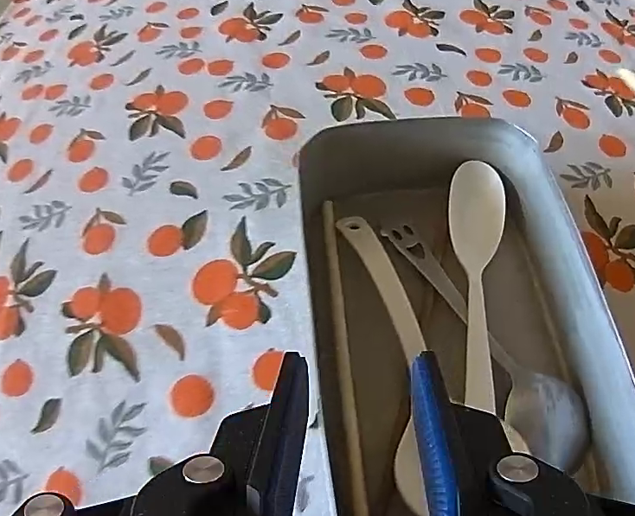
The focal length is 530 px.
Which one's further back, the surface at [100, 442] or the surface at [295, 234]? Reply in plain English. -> In this photo, of the surface at [100, 442] and the surface at [295, 234], the more distant one is the surface at [295, 234].
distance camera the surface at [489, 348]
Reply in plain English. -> The surface at [489, 348] appears at a camera distance of 24.2cm.
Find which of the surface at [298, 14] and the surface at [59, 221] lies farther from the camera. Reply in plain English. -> Between the surface at [298, 14] and the surface at [59, 221], the one lying at greater depth is the surface at [298, 14].
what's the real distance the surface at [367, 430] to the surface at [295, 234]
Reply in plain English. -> Going straight from the surface at [367, 430] to the surface at [295, 234] covers 11.4cm.
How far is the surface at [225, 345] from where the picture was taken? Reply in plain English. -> The range from the camera to the surface at [225, 345] is 25.5cm.
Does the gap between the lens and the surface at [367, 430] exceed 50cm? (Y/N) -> N
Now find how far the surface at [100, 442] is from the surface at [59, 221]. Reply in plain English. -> The vector from the surface at [59, 221] to the surface at [100, 442] has a length of 14.5cm.
